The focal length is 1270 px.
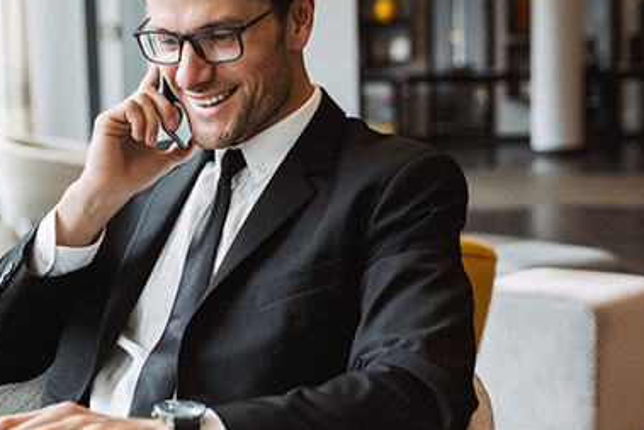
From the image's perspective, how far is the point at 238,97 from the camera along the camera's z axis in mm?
1745

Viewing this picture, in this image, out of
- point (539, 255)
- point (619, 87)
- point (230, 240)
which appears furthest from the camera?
point (619, 87)

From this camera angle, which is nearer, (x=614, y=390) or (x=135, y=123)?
(x=135, y=123)

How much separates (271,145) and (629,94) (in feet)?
59.3

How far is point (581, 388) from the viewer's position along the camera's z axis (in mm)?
3673

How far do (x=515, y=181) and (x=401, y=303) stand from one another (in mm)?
11158

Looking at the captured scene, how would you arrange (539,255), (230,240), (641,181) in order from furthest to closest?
(641,181) → (539,255) → (230,240)

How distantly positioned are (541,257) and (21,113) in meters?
4.74

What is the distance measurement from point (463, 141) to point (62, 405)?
17196 mm

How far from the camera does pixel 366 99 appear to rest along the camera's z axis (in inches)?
738

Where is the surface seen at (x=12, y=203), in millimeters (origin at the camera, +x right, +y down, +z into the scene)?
(-1282, -49, 5277)

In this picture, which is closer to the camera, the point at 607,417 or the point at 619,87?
the point at 607,417

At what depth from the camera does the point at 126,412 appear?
5.72 ft

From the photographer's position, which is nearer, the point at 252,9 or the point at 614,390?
the point at 252,9

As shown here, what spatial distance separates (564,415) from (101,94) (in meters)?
6.14

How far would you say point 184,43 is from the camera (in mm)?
1687

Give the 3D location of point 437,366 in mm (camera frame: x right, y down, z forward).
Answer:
(137, 179, 1495)

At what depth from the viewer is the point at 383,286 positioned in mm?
1587

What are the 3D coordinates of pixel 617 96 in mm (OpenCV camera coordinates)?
(4385, -1764, 18751)

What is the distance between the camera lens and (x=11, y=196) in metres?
5.28

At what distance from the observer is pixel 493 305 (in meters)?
3.82

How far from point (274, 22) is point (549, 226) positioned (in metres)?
7.56

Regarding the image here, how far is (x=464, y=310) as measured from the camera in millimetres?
1580
